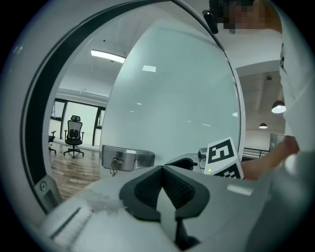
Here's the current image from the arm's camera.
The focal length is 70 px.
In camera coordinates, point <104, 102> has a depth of 2.43 metres.
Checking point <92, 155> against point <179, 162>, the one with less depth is point <179, 162>.
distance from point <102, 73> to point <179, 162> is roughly 3.75 metres
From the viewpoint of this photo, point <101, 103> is 2.44 metres away.
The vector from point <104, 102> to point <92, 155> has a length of 1.99 metres.
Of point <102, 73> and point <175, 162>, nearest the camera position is point <175, 162>.
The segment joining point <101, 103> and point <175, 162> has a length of 3.36 metres.
